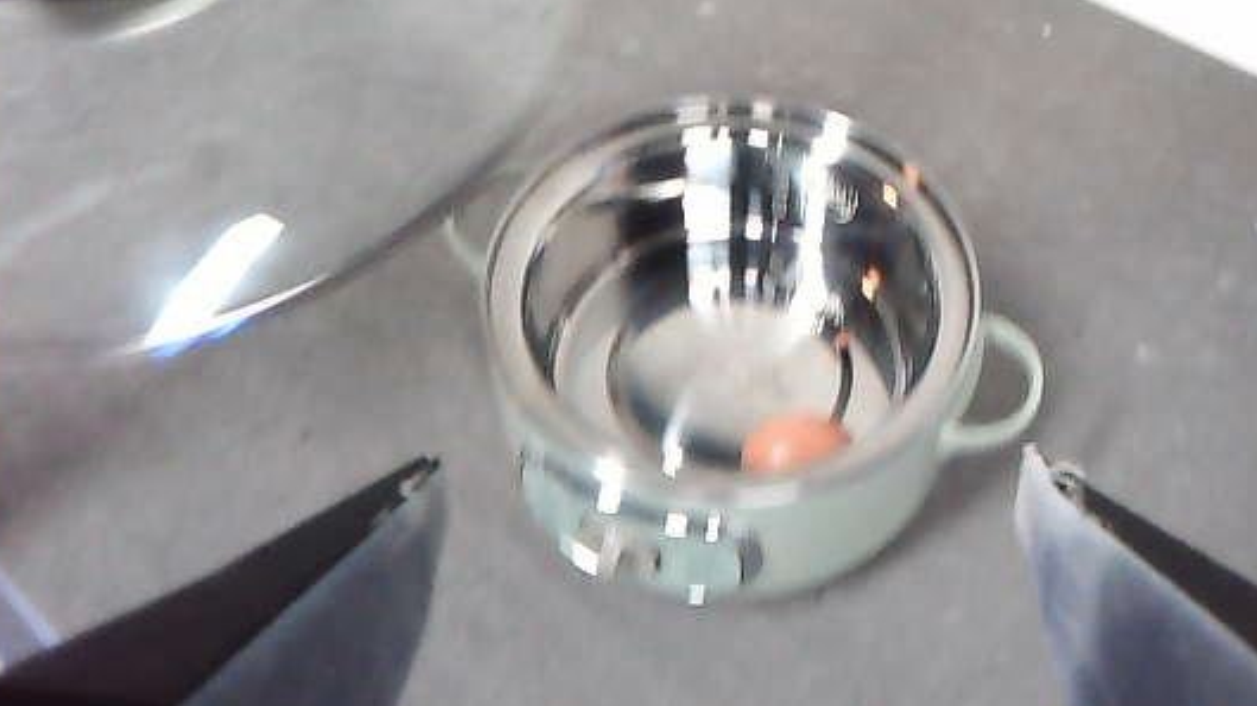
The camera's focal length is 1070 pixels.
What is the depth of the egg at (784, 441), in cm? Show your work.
Actual size ~ 5.4 cm
Edges: (741, 456), (840, 423)
Size in the image = sqrt((840 - 741)**2 + (456 - 423)**2) = 104 px
Depth = focal length * actual size / size in the image = 1070 * 5.4 / 104 = 55.6 cm
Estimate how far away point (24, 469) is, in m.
0.58
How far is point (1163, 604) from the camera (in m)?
0.10
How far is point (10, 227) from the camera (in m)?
0.67
